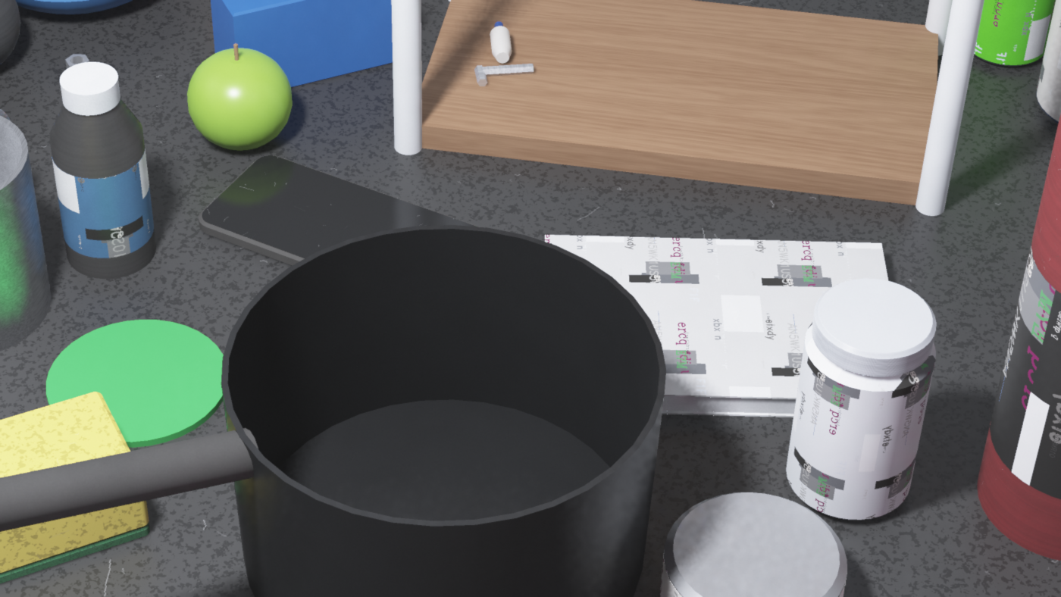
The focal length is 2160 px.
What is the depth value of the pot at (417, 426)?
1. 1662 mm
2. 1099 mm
2

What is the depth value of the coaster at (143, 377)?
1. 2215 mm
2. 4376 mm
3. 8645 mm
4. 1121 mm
4

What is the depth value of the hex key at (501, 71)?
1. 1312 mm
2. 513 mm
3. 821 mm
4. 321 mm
1

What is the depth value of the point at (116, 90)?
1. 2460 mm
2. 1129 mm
2

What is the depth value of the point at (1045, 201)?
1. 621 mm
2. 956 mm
2

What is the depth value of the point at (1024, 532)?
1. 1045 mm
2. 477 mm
1

